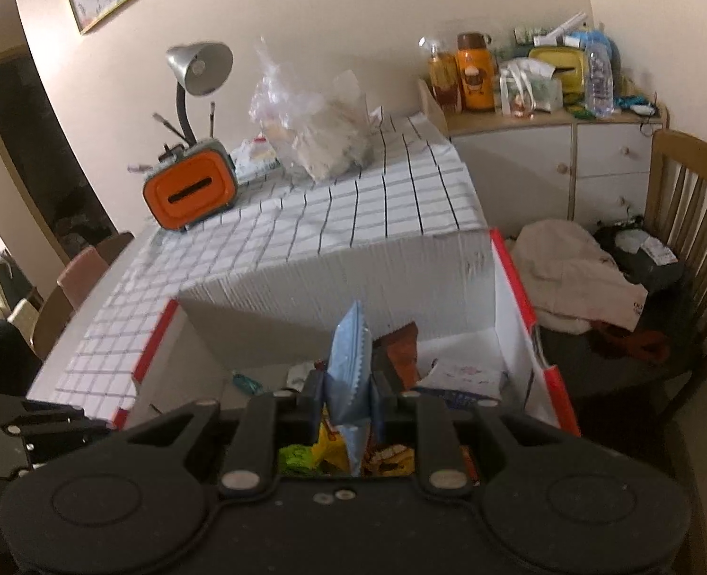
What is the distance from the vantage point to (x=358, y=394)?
123mm

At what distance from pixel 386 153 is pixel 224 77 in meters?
0.44

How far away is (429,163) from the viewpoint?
0.59 m

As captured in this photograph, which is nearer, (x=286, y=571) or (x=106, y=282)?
(x=286, y=571)

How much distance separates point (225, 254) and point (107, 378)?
0.28m

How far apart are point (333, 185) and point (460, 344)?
0.42 meters

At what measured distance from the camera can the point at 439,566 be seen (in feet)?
0.12

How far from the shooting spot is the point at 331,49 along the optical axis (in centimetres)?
81.5

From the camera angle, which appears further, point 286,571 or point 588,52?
point 588,52

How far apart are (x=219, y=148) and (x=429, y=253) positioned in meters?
0.56

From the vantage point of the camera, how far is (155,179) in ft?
1.97

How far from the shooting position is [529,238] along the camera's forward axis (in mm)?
706

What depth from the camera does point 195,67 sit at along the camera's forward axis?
1.975 feet

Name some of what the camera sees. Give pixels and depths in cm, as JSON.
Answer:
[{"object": "flat pale blue packet", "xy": [351, 357], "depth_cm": 13.3}]

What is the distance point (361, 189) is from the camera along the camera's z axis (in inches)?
23.11

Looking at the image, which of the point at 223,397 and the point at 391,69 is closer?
the point at 223,397

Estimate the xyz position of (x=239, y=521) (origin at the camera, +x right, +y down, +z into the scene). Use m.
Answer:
(-0.018, 0.037, 0.045)

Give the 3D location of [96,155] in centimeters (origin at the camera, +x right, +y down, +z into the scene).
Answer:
(-97.4, -51.3, 100.5)
